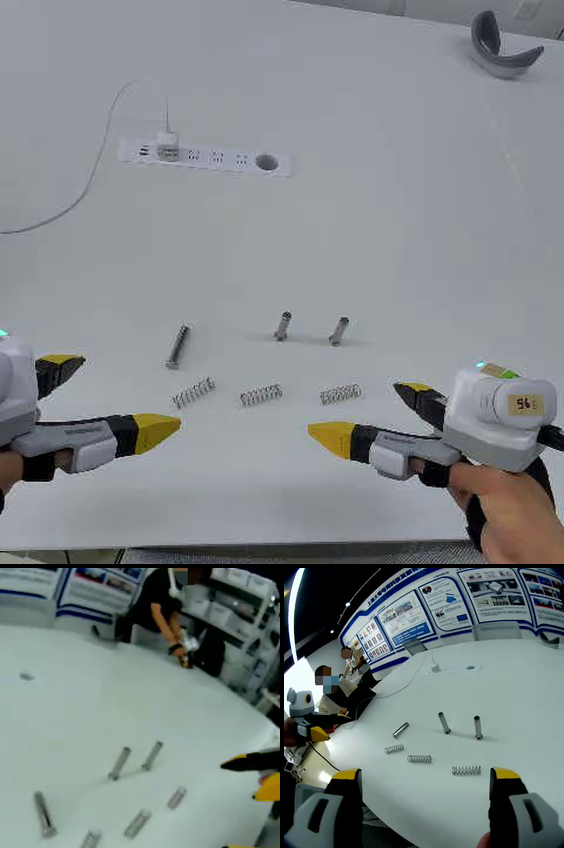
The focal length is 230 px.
| camera depth of pixel x=63, y=747 | 13.8 inches |
| less depth (pixel x=78, y=580 vs the standing person located at x=164, y=598) | The standing person located at x=164, y=598 |
| farther of pixel x=143, y=671 and pixel x=231, y=735 | Pixel x=143, y=671 |
| pixel x=63, y=747 to the standing person located at x=164, y=598 dist | 55.9 inches |
| range pixel x=78, y=580 to pixel x=143, y=671 | 67.1 inches |
| depth to pixel x=10, y=658 | 22.4 inches |
